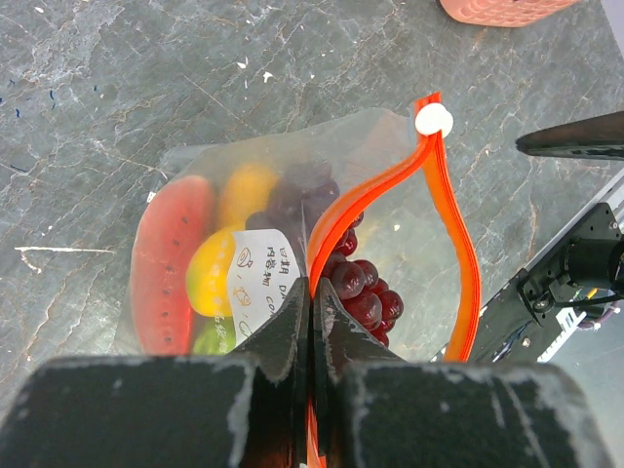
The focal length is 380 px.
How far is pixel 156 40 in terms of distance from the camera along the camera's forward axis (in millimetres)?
323

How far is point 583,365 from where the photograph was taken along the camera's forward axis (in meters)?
0.524

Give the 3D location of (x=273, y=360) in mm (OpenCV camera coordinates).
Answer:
(-9, 24, 73)

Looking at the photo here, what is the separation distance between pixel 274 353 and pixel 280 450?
23 millimetres

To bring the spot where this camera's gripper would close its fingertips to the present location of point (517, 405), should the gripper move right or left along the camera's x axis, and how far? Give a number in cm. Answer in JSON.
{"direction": "right", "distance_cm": 1.9}

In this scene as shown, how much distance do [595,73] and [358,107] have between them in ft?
1.270

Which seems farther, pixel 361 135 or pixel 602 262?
pixel 602 262

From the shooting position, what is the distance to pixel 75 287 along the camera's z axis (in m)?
0.304

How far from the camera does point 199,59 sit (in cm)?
33.7

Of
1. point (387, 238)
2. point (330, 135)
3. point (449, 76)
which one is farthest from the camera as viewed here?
point (449, 76)

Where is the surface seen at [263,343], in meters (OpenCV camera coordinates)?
(-0.012, 0.024, 0.083)

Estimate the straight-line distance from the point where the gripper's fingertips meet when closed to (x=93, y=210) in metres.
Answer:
0.244

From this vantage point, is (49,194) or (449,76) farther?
(449,76)

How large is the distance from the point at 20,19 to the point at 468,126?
43.7 centimetres

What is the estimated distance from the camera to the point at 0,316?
11.27 inches

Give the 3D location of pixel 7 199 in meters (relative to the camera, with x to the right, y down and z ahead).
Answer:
(-0.237, -0.026, 0.287)

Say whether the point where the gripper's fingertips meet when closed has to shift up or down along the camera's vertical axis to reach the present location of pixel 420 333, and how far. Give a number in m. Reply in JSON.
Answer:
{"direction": "down", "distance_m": 0.094}

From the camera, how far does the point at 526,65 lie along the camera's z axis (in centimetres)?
48.2

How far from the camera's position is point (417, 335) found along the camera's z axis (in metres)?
0.425

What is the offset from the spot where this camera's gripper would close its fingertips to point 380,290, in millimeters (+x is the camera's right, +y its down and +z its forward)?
(37, 12, 59)

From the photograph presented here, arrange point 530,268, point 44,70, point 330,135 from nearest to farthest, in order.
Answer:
point 44,70
point 330,135
point 530,268

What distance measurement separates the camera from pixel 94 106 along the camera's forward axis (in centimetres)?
30.7

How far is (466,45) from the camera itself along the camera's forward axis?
17.57 inches

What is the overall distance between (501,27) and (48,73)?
48.9cm

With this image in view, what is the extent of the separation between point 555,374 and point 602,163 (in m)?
0.646

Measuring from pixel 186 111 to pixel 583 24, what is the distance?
54.8 cm

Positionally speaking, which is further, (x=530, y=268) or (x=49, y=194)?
(x=530, y=268)
